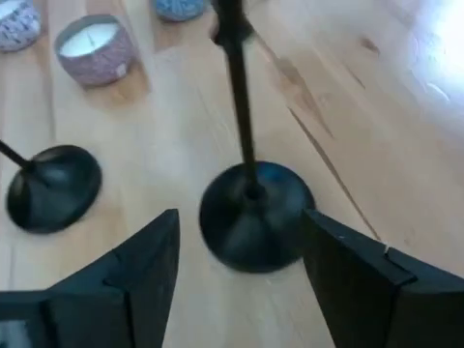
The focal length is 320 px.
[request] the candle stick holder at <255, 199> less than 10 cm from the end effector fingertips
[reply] yep
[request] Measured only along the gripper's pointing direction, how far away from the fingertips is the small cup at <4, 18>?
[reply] 24.5 cm
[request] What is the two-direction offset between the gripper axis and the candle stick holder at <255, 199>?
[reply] right: 1.1 cm; down: 2.1 cm
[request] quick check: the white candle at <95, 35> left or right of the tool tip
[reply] left
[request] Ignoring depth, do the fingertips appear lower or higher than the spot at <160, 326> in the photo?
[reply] higher
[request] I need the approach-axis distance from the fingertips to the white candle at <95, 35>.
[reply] 18.8 cm
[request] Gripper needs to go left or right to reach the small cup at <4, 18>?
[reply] left
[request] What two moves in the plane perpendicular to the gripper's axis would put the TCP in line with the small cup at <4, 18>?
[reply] left: 22.1 cm; up: 9.0 cm
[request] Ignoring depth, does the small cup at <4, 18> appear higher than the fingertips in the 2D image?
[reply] yep
